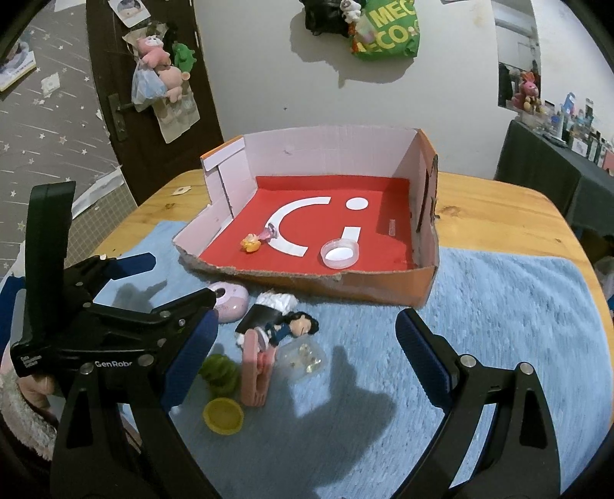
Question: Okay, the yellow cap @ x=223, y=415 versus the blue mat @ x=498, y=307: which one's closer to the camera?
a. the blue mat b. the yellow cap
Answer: b

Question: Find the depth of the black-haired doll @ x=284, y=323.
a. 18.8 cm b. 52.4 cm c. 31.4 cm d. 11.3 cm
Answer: a

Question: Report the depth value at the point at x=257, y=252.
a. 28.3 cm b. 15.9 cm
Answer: a

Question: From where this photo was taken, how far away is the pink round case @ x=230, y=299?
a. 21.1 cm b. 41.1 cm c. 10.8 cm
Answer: a

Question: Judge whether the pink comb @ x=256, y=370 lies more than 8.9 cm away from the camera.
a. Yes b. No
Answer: a

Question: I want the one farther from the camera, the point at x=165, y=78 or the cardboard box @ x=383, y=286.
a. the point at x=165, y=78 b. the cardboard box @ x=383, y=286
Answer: a

